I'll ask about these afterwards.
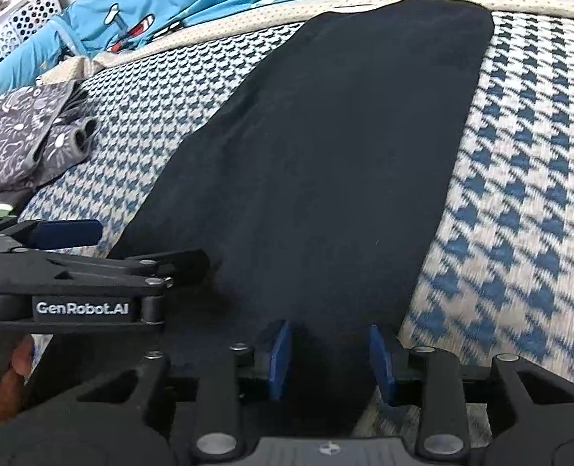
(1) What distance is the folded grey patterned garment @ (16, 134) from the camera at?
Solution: around 0.438m
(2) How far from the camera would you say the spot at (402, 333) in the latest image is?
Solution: around 0.166m
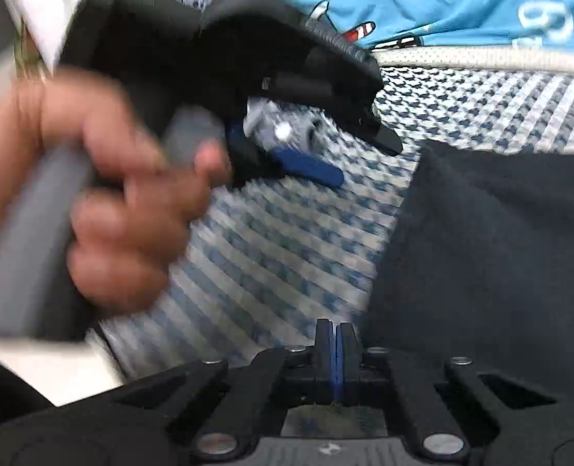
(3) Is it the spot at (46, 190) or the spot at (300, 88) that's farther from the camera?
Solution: the spot at (300, 88)
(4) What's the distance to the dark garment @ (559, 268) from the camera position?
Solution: around 0.170m
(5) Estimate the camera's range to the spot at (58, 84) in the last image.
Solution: around 0.106m
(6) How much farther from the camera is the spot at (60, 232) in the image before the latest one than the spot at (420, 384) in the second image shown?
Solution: 0.151m
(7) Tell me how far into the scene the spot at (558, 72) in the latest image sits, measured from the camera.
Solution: around 0.329m
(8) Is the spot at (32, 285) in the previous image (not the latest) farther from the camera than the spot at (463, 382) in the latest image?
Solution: yes
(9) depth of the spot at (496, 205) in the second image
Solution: around 0.216m
